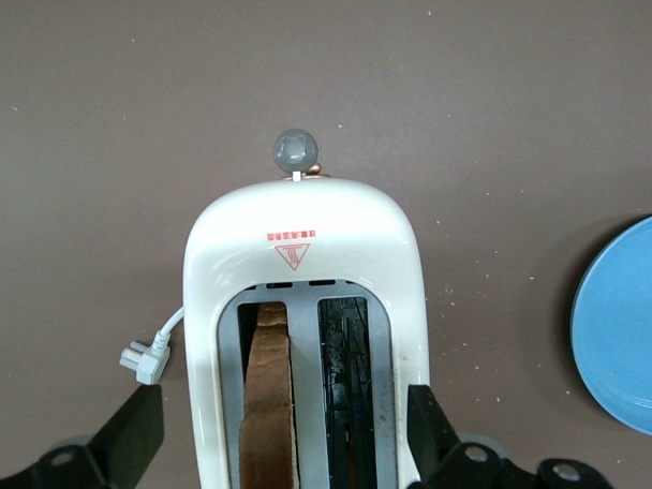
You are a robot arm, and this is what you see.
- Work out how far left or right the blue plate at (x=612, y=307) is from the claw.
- Right: 10.8 inches
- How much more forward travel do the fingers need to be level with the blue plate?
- 7.7 inches
